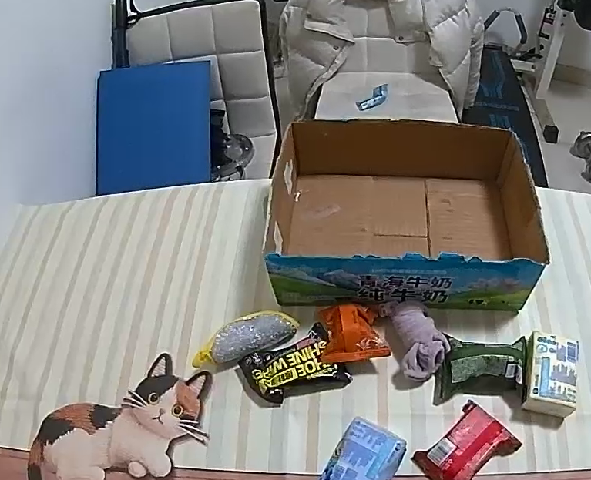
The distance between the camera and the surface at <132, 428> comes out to 53 centimeters.
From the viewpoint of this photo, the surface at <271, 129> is 130 centimeters away.
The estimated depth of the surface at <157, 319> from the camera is 63 centimeters.
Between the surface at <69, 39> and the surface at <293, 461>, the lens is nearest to the surface at <293, 461>.
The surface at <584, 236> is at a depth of 64 centimeters.
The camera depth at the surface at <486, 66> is 186 centimeters.
